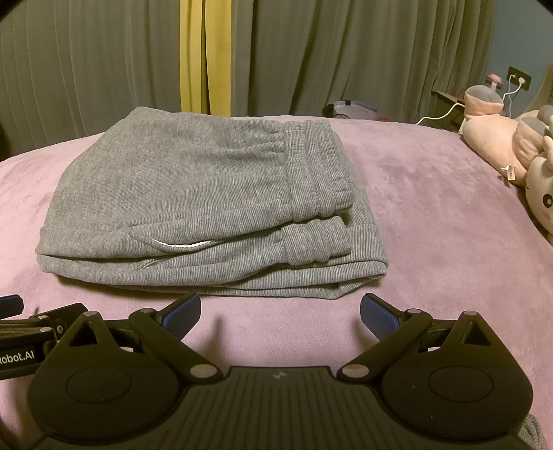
Question: How far is the spot at pixel (275,45) from me, looking through this camera, in meters? Digits only.
Answer: 0.95

Question: The spot at pixel (77,243) or the spot at pixel (161,342): which one is nearer the camera?
Answer: spot at pixel (161,342)

Question: The spot at pixel (403,286): more than 0.5 metres from the lens or not?
Answer: no

Question: distance camera the spot at pixel (192,355)
Answer in meters. Digits only.
Answer: 0.06

Question: Depth reading at the spot at pixel (89,221), in meters? Digits only.
Answer: 0.20

